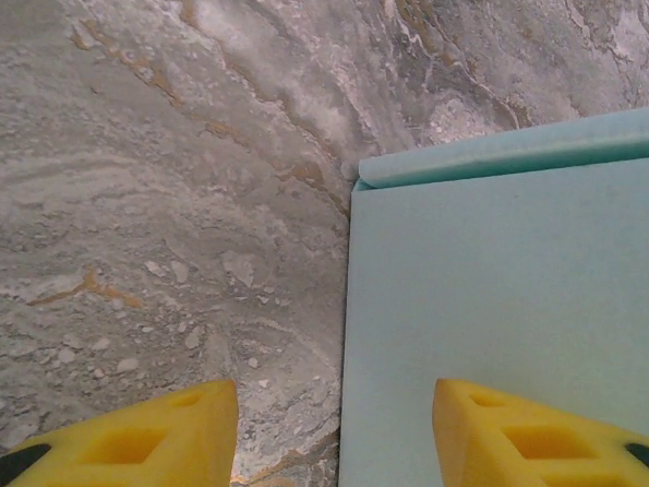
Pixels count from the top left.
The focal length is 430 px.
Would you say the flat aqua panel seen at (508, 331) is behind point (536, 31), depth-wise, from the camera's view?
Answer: No
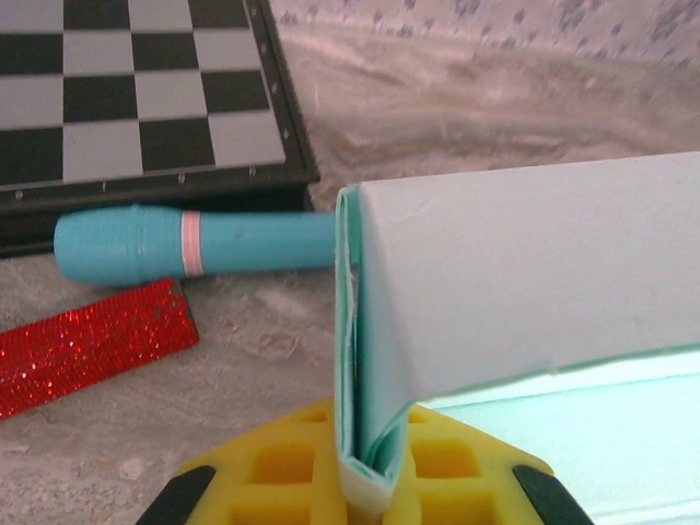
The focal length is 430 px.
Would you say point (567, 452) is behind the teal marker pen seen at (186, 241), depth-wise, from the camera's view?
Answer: No
